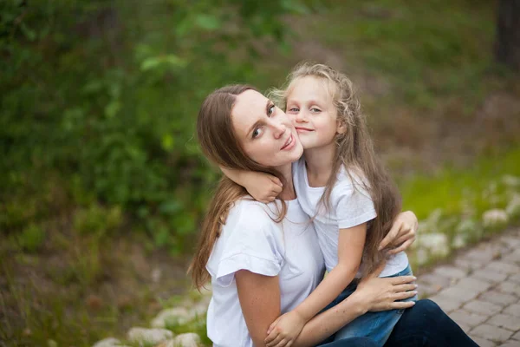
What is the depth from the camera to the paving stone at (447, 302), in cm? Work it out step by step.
Edges: (429, 298), (460, 304)
Real size across the line of sight: about 20.8 cm
Apparent size = sqrt((460 - 429)^2 + (304 - 298)^2) = 32 px
Focal length: about 530 px
Depth = focal length * real size / apparent size = 530 * 20.8 / 32 = 344.5 cm
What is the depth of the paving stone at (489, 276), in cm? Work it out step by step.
Edges: (473, 273), (505, 278)
Real size across the line of sight: about 23.0 cm
Apparent size = sqrt((505 - 473)^2 + (278 - 273)^2) = 32 px
Depth = focal length * real size / apparent size = 530 * 23.0 / 32 = 380.9 cm
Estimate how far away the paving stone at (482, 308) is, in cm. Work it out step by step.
Edges: (466, 304), (499, 311)
Real size across the line of sight: about 21.9 cm
Apparent size = sqrt((499 - 466)^2 + (311 - 304)^2) = 34 px
Depth = focal length * real size / apparent size = 530 * 21.9 / 34 = 341.4 cm
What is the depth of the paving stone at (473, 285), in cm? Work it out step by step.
Edges: (459, 280), (487, 289)
Real size across the line of sight: about 19.6 cm
Apparent size = sqrt((487 - 459)^2 + (289 - 280)^2) = 29 px
Depth = focal length * real size / apparent size = 530 * 19.6 / 29 = 358.2 cm
